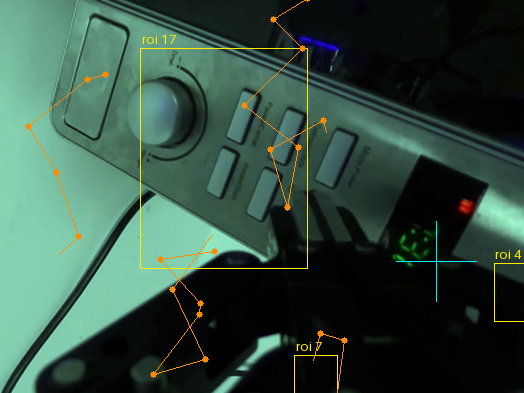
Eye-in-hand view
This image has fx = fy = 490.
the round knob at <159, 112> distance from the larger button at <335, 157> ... 79 mm.
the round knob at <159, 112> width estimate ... 31 mm.
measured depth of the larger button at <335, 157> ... 190 mm.
